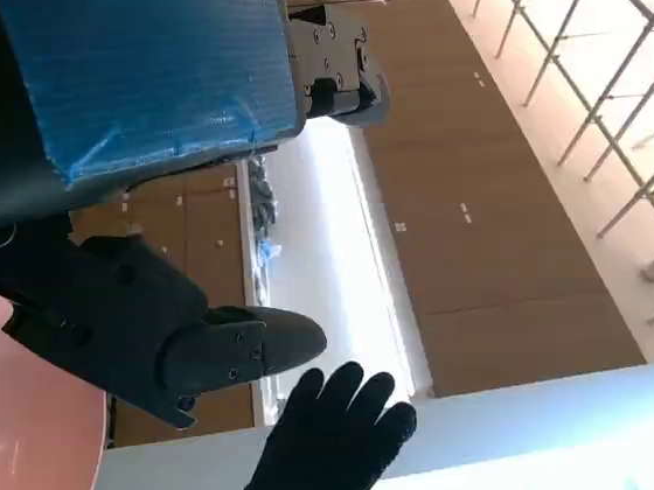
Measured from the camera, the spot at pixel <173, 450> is 1.00m away.
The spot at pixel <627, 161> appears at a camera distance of 2.52m.
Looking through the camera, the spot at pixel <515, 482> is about 1.04m away.
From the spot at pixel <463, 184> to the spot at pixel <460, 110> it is 0.49m.
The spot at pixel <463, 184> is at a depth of 2.12m.
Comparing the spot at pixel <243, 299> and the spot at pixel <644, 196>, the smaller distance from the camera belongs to the spot at pixel <243, 299>.
